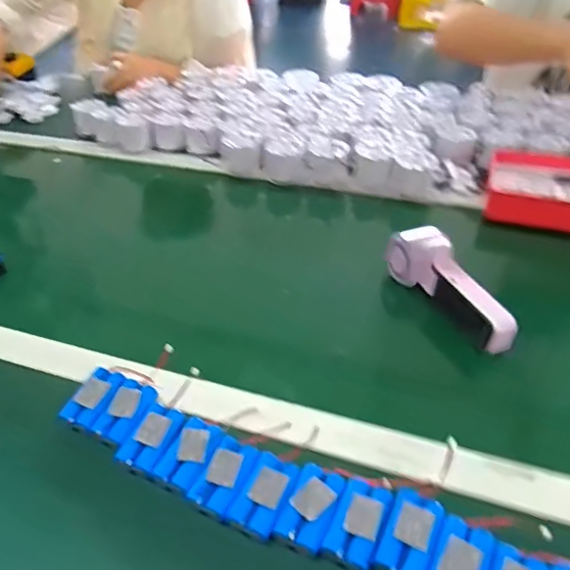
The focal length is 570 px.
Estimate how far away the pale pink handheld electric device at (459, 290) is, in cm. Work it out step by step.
Endpoints: (390, 236), (517, 335)
Actual size ≈ 17.3 cm
Size in pixels = sqrt((517 - 390)^2 + (335 - 236)^2) = 161 px
Depth = focal length * actual size / size in pixels = 570 * 17.3 / 161 = 61.2 cm
